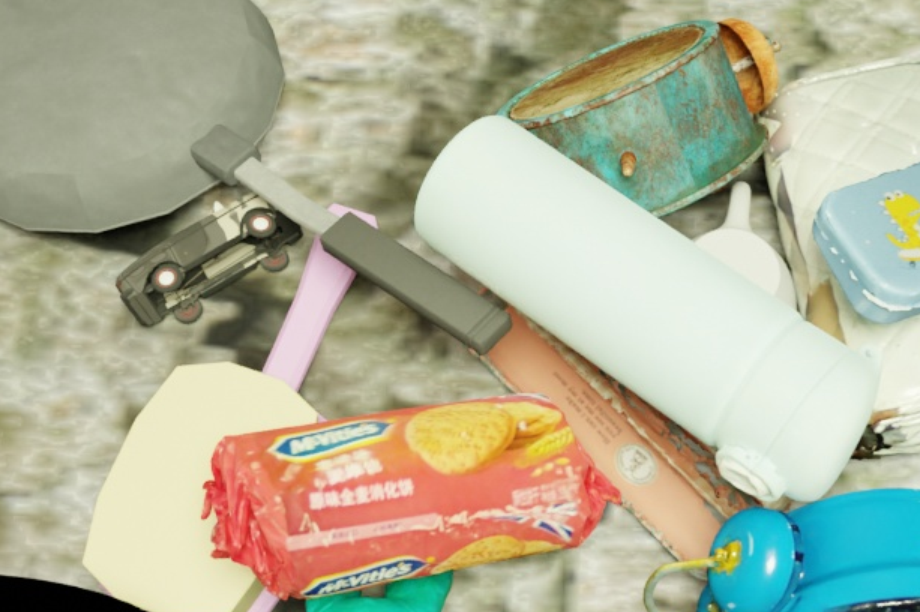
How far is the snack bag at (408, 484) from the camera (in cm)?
59.7
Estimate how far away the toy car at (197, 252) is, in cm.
67.8
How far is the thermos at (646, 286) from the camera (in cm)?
56.9
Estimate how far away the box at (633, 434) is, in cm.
65.1
